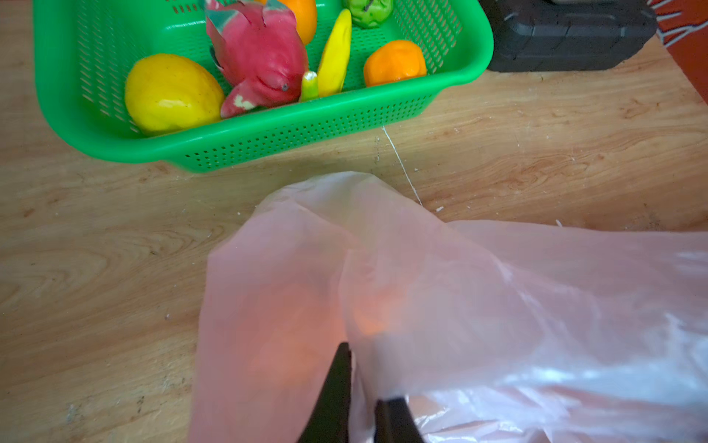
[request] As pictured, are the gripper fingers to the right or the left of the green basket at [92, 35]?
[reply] right
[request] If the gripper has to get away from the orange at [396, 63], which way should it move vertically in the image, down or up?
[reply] down
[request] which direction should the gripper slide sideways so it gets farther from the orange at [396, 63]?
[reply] left
